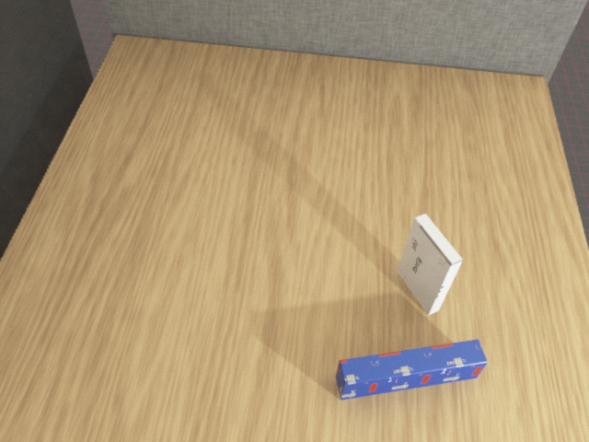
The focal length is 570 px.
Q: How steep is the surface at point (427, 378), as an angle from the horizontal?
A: 90°
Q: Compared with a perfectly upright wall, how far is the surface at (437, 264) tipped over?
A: 0°
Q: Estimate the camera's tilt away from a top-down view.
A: 38°
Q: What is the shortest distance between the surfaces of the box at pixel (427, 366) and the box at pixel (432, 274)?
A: 50 millimeters
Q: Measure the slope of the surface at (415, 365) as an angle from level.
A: 0°
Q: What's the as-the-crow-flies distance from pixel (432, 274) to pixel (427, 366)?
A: 91 millimeters
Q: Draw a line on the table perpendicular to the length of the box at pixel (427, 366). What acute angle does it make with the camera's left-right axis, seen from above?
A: 77°
